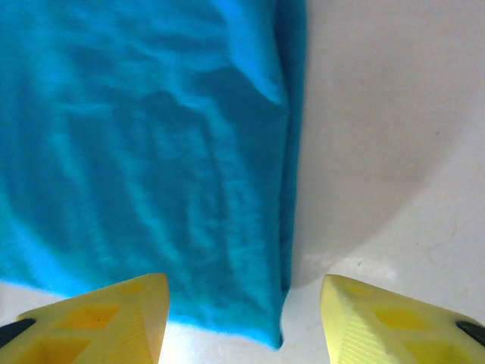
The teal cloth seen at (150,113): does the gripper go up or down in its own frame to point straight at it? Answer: up
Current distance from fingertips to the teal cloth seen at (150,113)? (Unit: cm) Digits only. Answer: 8.0
